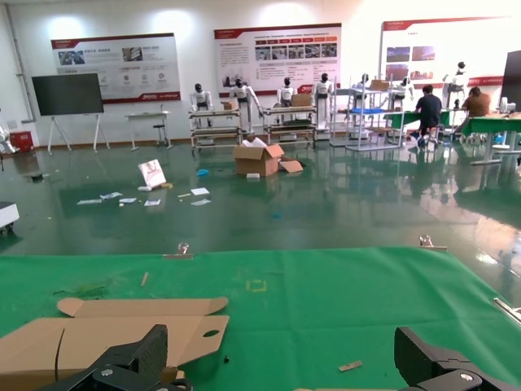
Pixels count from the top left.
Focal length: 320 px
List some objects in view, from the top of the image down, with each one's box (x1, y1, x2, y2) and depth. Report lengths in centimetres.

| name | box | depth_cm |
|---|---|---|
| white wall poster | [214, 24, 341, 96] | 693.9 |
| white wall poster | [51, 33, 181, 103] | 672.4 |
| white humanoid robot | [442, 62, 468, 108] | 665.7 |
| black display screen | [33, 73, 104, 116] | 663.2 |
| white humanoid robot | [312, 73, 334, 132] | 709.8 |
| white humanoid robot | [276, 77, 297, 123] | 700.8 |
| white humanoid robot | [230, 78, 263, 133] | 702.7 |
| white humanoid robot | [190, 83, 214, 128] | 705.0 |
| green table | [384, 111, 451, 129] | 626.8 |
| green table | [462, 117, 521, 165] | 465.9 |
| black stool | [152, 124, 169, 147] | 730.3 |
| open cardboard box | [233, 144, 303, 177] | 432.3 |
| white paper sheet | [190, 187, 210, 196] | 419.7 |
| green table | [0, 248, 521, 391] | 53.0 |
| open cardboard box | [0, 297, 229, 391] | 41.6 |

